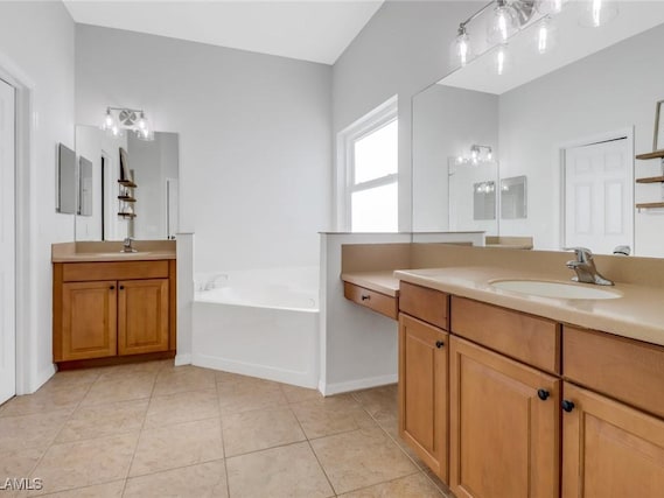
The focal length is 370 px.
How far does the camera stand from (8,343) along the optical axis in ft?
7.52

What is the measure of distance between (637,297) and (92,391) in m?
2.89

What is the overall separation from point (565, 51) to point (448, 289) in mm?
1081

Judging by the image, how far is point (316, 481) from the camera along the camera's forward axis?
1539mm

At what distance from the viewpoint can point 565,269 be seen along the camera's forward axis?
1.47 m

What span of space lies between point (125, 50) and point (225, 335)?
8.74 feet

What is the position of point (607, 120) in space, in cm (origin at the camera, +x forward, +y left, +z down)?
(129, -97, -45)

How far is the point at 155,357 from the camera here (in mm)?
3031

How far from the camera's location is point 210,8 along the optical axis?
2965 mm

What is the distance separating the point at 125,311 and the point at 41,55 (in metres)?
1.88

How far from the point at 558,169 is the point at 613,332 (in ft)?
3.11

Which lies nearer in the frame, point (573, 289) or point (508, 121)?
point (573, 289)

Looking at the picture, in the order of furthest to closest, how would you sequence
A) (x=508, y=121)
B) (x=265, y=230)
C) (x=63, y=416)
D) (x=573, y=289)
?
(x=265, y=230) → (x=63, y=416) → (x=508, y=121) → (x=573, y=289)

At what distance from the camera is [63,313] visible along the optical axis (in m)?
2.73

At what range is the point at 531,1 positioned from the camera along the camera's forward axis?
5.39 ft

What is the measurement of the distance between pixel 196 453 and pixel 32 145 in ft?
7.06

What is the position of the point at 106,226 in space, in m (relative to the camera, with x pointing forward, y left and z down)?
(3.26, 1.97, -0.19)

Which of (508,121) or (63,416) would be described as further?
(63,416)

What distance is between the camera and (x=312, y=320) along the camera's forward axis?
8.05 ft

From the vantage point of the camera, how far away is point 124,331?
2.87m

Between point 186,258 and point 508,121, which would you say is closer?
point 508,121

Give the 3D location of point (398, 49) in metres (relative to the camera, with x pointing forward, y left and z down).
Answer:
(2.72, -0.49, -1.47)

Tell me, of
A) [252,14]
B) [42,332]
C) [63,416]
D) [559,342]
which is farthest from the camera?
[252,14]
